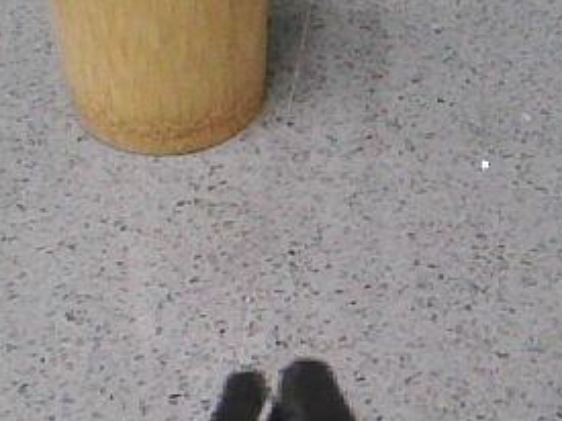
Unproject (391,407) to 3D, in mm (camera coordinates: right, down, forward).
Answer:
(34, 61, 314)

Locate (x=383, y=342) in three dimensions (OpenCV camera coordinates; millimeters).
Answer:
(33, 43, 329)

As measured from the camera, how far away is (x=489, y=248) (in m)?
0.355

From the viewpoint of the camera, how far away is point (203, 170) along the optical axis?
37.3cm

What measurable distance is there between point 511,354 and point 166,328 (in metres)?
0.112

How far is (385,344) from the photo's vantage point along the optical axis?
32.8 cm

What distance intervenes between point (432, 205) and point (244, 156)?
0.072m

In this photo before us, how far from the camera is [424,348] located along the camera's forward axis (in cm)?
32.7

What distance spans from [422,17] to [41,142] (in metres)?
0.173

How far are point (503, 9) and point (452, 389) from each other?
0.196 meters

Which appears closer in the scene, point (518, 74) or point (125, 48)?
point (125, 48)

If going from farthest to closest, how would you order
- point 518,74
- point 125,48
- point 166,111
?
point 518,74 → point 166,111 → point 125,48

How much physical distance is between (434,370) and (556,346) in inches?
1.66

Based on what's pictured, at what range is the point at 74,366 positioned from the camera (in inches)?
12.55

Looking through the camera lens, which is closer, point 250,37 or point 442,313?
point 442,313

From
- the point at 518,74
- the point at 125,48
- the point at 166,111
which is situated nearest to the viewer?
the point at 125,48

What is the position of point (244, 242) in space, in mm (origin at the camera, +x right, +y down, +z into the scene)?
(-13, 11, 352)

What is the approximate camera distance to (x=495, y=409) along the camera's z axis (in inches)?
12.37

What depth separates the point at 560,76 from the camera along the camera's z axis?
1.361 feet

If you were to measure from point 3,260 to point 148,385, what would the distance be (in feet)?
0.232

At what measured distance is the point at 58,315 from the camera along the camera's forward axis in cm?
33.0

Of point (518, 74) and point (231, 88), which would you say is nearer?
point (231, 88)

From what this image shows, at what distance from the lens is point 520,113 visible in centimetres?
40.0
